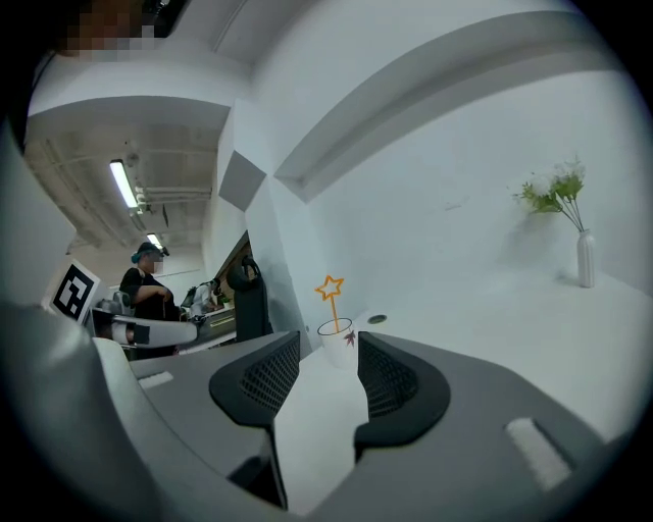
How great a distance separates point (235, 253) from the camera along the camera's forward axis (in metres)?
1.639

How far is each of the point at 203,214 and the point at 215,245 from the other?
1.791 metres

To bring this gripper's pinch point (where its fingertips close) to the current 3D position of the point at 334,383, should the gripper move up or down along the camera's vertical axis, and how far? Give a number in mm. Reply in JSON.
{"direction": "down", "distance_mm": 186}

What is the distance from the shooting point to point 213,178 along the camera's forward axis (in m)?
2.090

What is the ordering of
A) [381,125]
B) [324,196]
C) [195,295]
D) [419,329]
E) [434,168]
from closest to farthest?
[419,329] < [434,168] < [381,125] < [324,196] < [195,295]

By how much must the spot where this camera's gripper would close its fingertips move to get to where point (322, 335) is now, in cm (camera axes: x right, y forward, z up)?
(-0.4, 19.0, -10.7)

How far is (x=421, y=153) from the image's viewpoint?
1.258 feet

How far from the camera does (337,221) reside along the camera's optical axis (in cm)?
65.7

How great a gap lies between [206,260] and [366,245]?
488.0cm

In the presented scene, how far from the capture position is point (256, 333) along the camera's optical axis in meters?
0.526

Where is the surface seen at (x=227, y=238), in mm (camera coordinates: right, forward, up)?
(-1186, 1610, 237)

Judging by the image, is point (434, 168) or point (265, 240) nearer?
point (434, 168)

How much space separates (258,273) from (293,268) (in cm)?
22.0

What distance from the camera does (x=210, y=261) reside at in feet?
10.210

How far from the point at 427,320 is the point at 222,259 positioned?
235.2 cm

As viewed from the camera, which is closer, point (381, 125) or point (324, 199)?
point (381, 125)

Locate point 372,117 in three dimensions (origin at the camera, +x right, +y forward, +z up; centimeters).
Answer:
(16.9, 45.3, 53.4)

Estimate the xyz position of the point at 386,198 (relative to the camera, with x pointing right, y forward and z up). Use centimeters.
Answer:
(19.9, 49.5, 20.7)

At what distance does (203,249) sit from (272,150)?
4959 millimetres

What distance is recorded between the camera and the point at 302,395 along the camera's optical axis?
0.229 metres

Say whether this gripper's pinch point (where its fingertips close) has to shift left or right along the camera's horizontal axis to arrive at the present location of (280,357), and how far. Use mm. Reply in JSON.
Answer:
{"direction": "left", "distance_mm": 21}

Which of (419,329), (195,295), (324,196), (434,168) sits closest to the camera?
(419,329)

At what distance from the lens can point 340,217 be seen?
2.105ft

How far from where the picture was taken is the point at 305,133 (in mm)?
484

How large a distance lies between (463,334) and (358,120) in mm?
743

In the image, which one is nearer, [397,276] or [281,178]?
[397,276]

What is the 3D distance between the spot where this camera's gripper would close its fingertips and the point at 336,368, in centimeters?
26.3
